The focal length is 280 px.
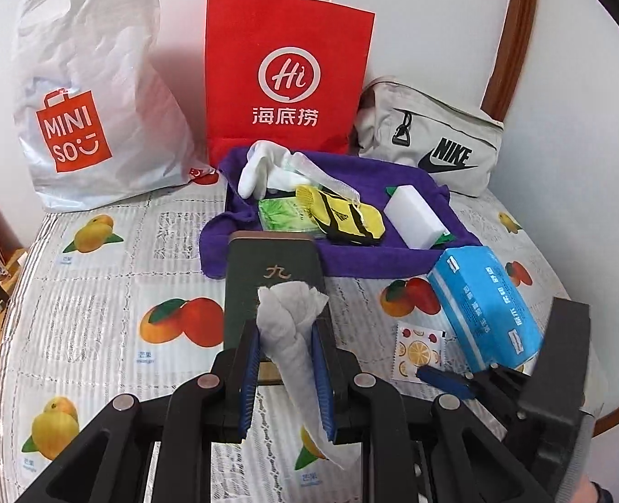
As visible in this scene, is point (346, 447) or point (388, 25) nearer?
point (346, 447)

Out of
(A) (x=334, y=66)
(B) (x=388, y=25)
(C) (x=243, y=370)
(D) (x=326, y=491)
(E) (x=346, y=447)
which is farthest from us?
(B) (x=388, y=25)

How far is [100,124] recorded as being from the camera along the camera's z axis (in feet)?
0.70

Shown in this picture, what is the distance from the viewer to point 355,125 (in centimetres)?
46.1

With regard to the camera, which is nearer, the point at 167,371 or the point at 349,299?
the point at 167,371

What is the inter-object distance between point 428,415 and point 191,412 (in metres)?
0.07

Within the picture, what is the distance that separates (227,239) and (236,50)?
0.25 metres

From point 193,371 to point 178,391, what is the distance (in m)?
0.17

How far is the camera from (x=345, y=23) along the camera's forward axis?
28.5cm

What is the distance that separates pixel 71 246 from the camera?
257mm

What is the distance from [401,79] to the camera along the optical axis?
41.0 cm

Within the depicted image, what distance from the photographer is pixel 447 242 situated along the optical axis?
1.222 ft

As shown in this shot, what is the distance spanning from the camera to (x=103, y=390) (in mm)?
171

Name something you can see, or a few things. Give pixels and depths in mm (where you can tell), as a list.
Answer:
- white sponge block (415, 218): 338 mm
- white glove (257, 167): 318 mm
- purple towel-lined tray (362, 254): 292 mm
- crumpled white tissue (289, 332): 111 mm
- blue tissue pack (484, 304): 247 mm
- yellow-and-black pouch (342, 213)

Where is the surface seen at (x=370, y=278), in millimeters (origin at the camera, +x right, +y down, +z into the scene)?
(70, 31, 316)

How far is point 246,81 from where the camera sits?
0.32 meters

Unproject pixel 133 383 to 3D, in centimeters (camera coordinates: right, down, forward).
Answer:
(-14.8, 11.3, 18.4)

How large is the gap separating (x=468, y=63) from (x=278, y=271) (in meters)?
0.71
